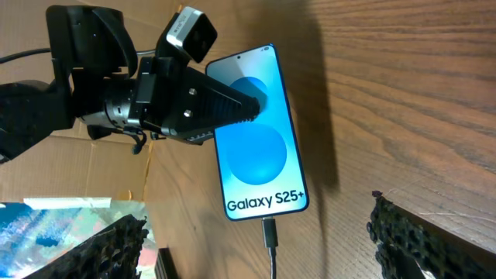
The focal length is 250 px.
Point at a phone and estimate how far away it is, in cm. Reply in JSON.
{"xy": [260, 170], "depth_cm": 21.8}
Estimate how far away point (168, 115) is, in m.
0.228
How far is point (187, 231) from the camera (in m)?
0.502
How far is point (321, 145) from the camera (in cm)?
23.7
